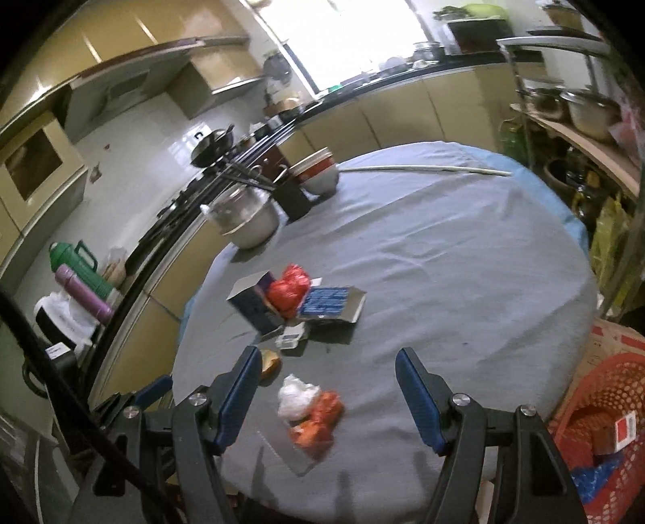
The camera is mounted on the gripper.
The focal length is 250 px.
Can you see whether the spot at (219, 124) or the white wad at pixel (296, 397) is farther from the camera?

spot at (219, 124)

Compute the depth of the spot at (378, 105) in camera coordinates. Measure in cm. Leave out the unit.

117.5

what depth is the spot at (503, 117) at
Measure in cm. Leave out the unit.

93.1

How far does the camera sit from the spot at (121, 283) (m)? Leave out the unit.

0.750

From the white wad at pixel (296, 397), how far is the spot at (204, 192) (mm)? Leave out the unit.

890

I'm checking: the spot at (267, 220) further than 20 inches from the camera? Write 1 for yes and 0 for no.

1

